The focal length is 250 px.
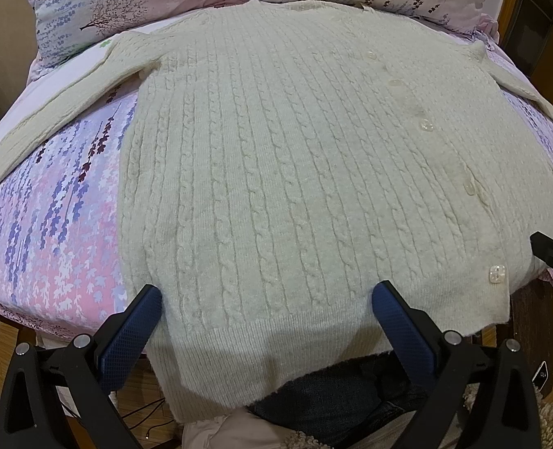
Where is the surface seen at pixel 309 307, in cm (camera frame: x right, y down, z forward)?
(1.6, 3.9, 11.4)

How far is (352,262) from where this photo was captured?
0.400 feet

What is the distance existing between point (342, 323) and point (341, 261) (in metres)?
0.031

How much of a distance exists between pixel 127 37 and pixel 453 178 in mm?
429

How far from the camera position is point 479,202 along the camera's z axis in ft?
0.438

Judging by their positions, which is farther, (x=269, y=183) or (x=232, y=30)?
(x=232, y=30)

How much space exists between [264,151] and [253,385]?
132 mm

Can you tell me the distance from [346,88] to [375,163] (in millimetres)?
80

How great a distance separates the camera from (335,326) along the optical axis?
0.112 meters

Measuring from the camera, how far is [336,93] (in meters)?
0.177

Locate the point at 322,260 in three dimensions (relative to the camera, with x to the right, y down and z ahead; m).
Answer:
(0.023, 0.018, 0.123)

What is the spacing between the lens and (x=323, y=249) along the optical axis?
125mm

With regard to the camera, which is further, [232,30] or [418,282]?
[232,30]

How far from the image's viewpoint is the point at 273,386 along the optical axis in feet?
0.349

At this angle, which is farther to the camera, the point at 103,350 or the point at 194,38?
the point at 194,38

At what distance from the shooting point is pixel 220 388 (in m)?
0.103

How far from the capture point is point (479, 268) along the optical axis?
116 millimetres
